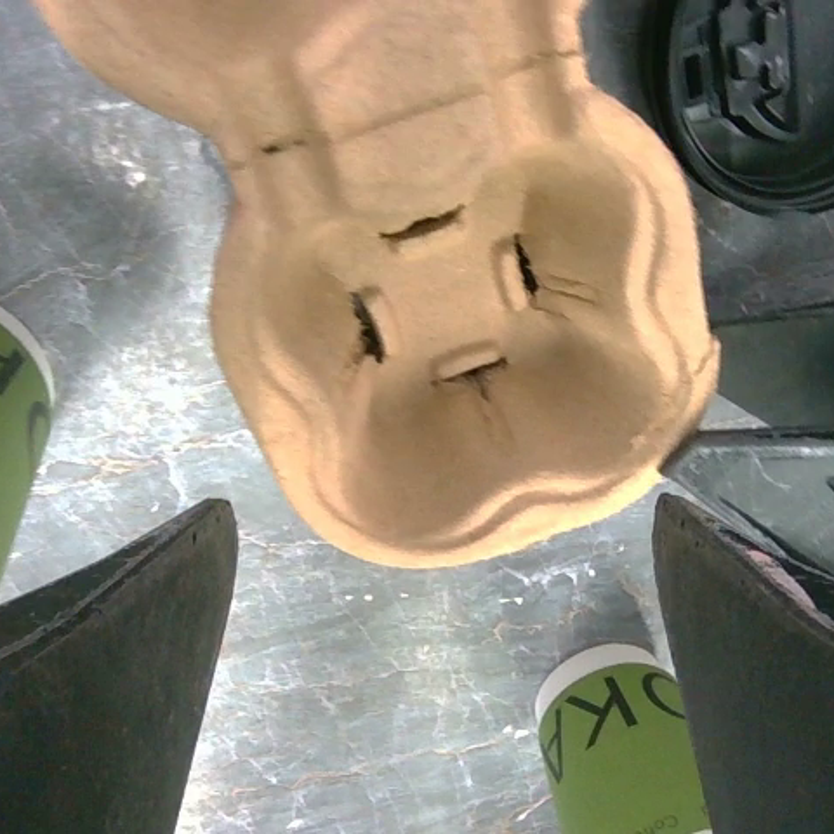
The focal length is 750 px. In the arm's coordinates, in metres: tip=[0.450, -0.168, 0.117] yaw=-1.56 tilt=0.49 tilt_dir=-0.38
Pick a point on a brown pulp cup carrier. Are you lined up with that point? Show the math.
Brown pulp cup carrier: pixel (468, 346)
Spot straight below the gripper: (407, 418)
Gap right in the image ≈ 0.019 m
Gap up in the image ≈ 0.013 m
Image right, in the arm's axes = (cos(yaw), sin(yaw)) = (cos(-1.56), sin(-1.56)) = (0.011, -1.000)
Image up, in the arm's axes = (-sin(yaw), cos(yaw)) = (1.000, 0.011)
Move = gap right × image right + gap up × image up = 0.019 × (0.011, -1.000) + 0.013 × (1.000, 0.011) = (0.013, -0.019) m
Target = tip + move = (0.450, -0.168) + (0.013, -0.019) = (0.463, -0.187) m
Length of the move = √(0.013² + (-0.019)²) = 0.023 m
Lined up (within 0.02 m)? 0.023 ≥ 0.02, so no
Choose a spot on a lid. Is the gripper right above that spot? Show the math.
Lid: pixel (800, 86)
Spot straight below the gripper: (407, 418)
Gap right in the image ≈ 0.120 m
Gap up in the image ≈ 0.076 m
Image right, in the arm's axes = (cos(yaw), sin(yaw)) = (cos(-1.56), sin(-1.56)) = (0.011, -1.000)
Image up, in the arm's axes = (-sin(yaw), cos(yaw)) = (1.000, 0.011)
Move = gap right × image right + gap up × image up = 0.120 × (0.011, -1.000) + 0.076 × (1.000, 0.011) = (0.077, -0.119) m
Target = tip + move = (0.450, -0.168) + (0.077, -0.119) = (0.527, -0.287) m
Length of the move = √(0.077² + (-0.119)²) = 0.142 m
Lined up (within 0.02 m)? 0.142 ≥ 0.02, so no
